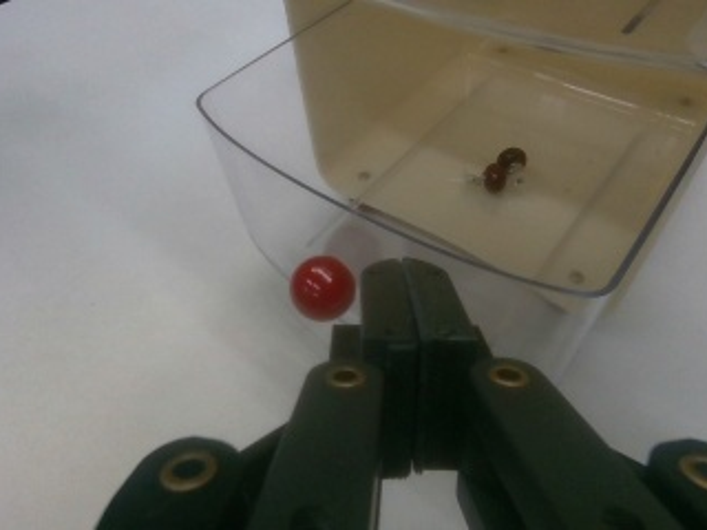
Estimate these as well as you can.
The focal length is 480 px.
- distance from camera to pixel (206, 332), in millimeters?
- 188 millimeters
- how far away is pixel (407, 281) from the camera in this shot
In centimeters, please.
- 10 centimeters
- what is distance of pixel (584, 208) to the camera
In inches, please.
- 7 inches
